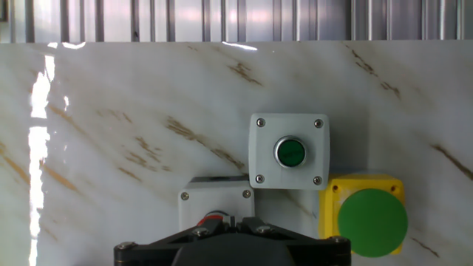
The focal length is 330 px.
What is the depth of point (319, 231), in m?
0.335
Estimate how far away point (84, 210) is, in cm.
37.9
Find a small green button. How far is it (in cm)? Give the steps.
Location: (291, 151)
Opposite edges: (276, 152), (304, 152)
Apparent size = 304 - 276 = 28 px
Physical size ≈ 2.4 cm
Depth = focal length · physical size / apparent size = 330 · 2.4 / 28 = 28.3 cm
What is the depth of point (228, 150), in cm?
37.5
